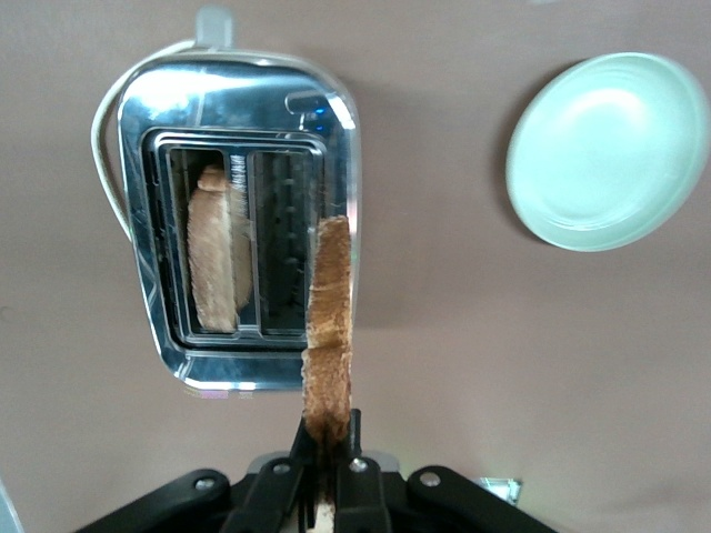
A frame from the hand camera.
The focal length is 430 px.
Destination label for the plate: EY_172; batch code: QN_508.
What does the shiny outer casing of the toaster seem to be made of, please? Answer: Polished metal
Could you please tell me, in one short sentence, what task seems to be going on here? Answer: A gripper seems to be moving slices of bread into or out of a toaster.
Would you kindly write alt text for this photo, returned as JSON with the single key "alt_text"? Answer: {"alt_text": "Overhead view of a black gripper holding a slice of bread beside a shiny toaster with another slice in one slot, and a pale green plate to the right."}
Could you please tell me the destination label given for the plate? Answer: The destination label for the plate is EY_172.
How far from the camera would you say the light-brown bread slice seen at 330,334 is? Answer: 5 inches
